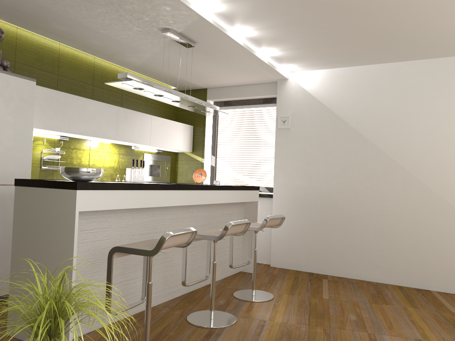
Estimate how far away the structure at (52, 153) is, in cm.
446.0
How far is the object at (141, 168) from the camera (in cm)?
560.3
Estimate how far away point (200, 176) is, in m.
4.785
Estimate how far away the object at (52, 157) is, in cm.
440.0
